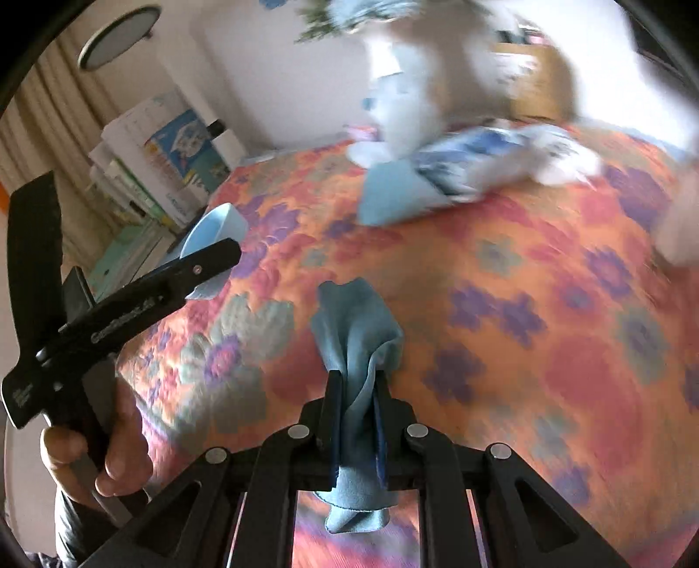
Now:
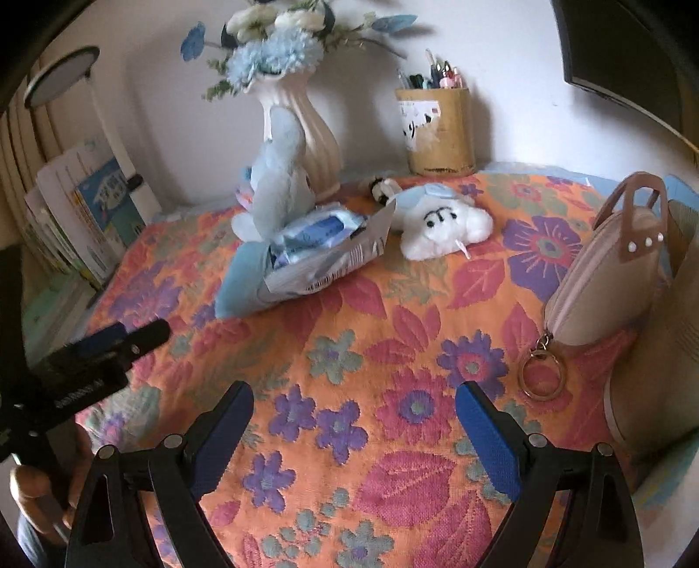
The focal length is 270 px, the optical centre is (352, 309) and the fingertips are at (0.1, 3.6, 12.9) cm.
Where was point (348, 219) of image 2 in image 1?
[507, 135]
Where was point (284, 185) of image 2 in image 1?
[421, 109]
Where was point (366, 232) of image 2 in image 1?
[524, 147]
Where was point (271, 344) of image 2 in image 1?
[429, 247]
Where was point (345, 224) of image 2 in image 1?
[506, 139]
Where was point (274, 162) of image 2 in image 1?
[405, 91]
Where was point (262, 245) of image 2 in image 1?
[405, 161]
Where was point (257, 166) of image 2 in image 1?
[382, 96]
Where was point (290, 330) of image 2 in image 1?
[446, 235]
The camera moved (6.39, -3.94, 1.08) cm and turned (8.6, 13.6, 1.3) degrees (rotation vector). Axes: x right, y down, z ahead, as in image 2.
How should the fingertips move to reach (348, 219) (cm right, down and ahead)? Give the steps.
In image 1: (507, 135)
Lens distortion: too large to triangulate
Depth by eye ≈ 14.3 cm
Right of the camera ≈ -0.2 cm
Down from the camera ≈ -5.0 cm
Offset = (right, down, depth) - fingertips = (-0.2, -5.0, 14.3) - (0.1, 3.6, 12.9) = (-0.3, -8.6, 1.4) cm
Between the fingers? no
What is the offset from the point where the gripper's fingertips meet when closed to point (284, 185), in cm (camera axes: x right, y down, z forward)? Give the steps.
In image 1: (421, 109)
Lens distortion: too large to triangulate
Depth by eye ≈ 19.0 cm
Right of the camera ≈ -5.4 cm
Down from the camera ≈ -9.7 cm
Offset = (right, down, depth) - fingertips = (-5.4, -9.7, 19.0) - (0.1, 3.6, 12.9) = (-5.5, -13.3, 6.1) cm
Between the fingers? no
